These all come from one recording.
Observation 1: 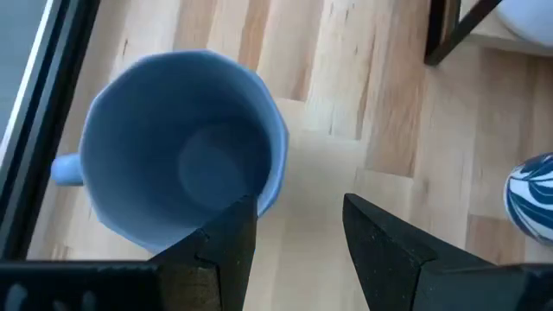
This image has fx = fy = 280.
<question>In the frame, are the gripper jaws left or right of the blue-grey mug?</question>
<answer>Right.</answer>
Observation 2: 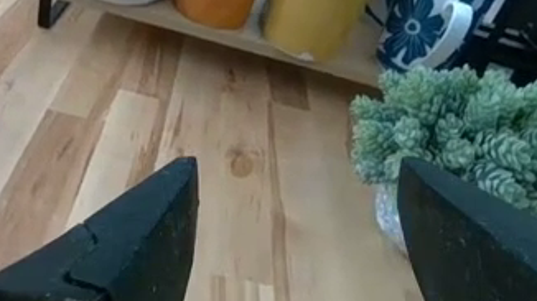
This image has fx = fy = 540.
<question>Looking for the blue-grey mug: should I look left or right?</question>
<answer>Right.</answer>
